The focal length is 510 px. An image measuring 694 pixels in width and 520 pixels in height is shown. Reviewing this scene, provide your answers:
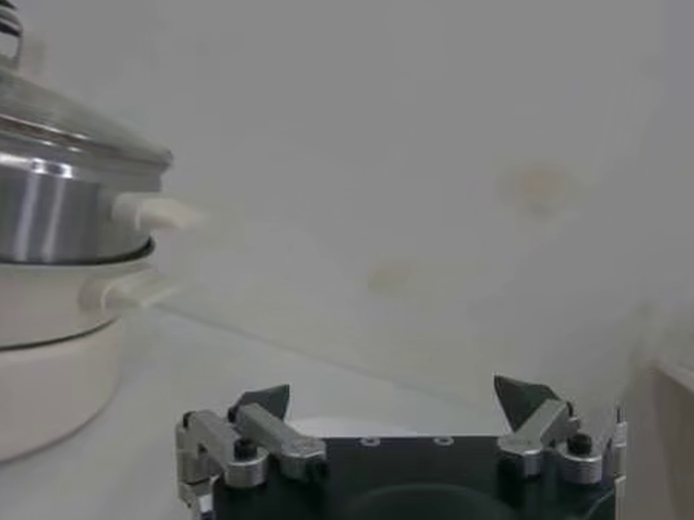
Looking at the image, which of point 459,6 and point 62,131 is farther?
point 459,6

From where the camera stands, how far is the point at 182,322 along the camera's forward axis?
27.39 inches

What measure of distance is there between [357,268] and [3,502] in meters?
0.468

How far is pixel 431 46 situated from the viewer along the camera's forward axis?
0.658m

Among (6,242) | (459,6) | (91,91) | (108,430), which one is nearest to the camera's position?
(6,242)

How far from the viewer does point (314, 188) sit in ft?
2.275

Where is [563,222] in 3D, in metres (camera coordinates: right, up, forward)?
(0.297, 0.051, 0.680)

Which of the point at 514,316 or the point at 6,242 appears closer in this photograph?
the point at 6,242

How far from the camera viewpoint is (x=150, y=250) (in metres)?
0.410

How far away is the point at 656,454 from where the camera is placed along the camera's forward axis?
72.7 cm

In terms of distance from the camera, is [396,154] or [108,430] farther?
[396,154]

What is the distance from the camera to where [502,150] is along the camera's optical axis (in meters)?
0.669

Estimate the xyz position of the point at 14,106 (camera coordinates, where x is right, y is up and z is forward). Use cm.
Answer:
(-18.8, 8.7, 29.8)

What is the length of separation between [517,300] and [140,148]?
1.725ft

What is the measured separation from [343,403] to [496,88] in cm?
44.6

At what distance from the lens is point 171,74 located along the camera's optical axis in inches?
27.97

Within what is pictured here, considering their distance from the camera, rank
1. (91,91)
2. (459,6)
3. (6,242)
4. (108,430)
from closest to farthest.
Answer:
(6,242), (108,430), (459,6), (91,91)

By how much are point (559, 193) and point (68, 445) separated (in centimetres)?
61.9

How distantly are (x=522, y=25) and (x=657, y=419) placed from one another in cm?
59.2

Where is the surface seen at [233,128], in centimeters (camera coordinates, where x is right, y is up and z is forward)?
(-15.5, 18.0, 70.7)

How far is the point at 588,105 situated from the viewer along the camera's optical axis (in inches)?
25.80

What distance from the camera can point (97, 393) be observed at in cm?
39.8

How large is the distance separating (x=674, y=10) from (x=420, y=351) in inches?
21.94
